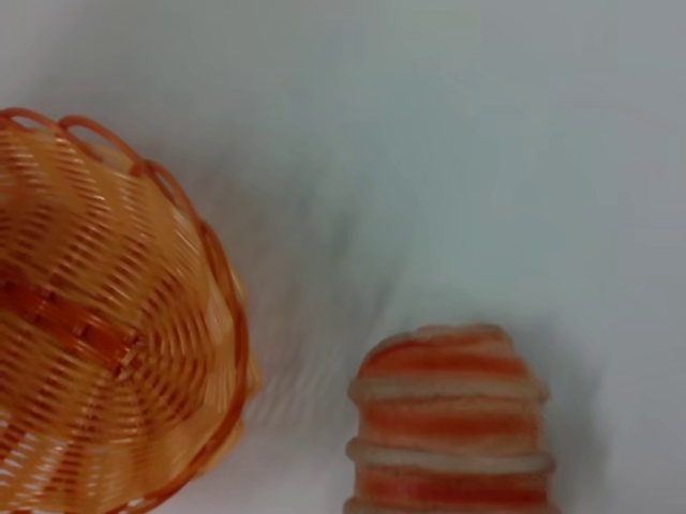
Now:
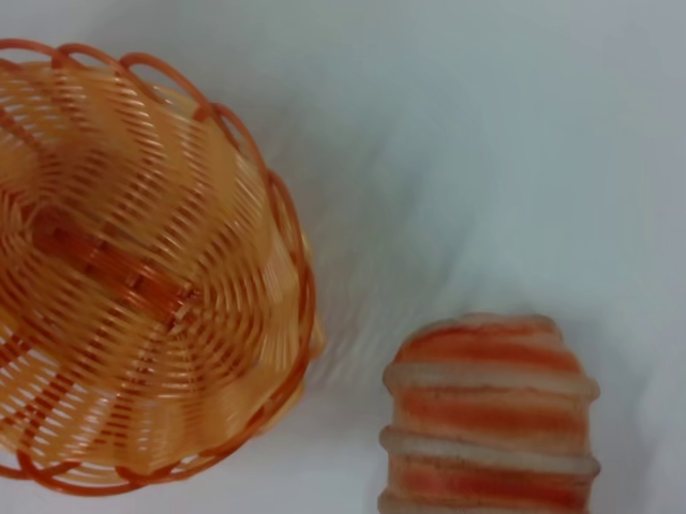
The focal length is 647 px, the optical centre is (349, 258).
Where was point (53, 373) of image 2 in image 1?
[5, 423]
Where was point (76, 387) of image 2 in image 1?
[28, 436]
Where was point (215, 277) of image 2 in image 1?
[160, 323]
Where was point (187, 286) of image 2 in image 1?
[132, 333]
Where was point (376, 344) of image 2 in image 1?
[317, 379]
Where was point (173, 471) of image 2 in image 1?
[120, 513]
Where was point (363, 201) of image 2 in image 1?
[300, 243]
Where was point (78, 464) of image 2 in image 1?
[29, 511]
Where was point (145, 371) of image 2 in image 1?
[94, 417]
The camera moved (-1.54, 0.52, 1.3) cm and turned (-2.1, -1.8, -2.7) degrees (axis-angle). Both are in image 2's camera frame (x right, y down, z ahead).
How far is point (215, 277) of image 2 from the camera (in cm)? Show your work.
Match in image 1: (160, 323)
Lens distortion: small
Without the rotation = (160, 323) rotated by (2.1, 1.8, 2.7) degrees = (180, 290)
Parallax in x = 180 - 215 = -35 px
Pixels from centre = 180 - 349 = -169 px
Depth = (focal length * move right - pixels from centre * move ahead) / parallax = (647 * (-1.54) - (-169) * 1.3) / (-35) = (-996.38 - (-219.7)) / (-35) = -776.68 / (-35) = 22.2 cm
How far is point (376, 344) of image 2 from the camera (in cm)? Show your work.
Match in image 1: (317, 379)
Lens distortion: small
Without the rotation = (317, 379) rotated by (2.1, 1.8, 2.7) degrees = (332, 353)
Parallax in x = 332 - 376 = -44 px
Pixels from centre = 332 - 349 = -17 px
Depth = (focal length * move right - pixels from centre * move ahead) / parallax = (647 * (-1.54) - (-17) * 1.3) / (-44) = (-996.38 - (-22.1)) / (-44) = -974.28 / (-44) = 22.1 cm
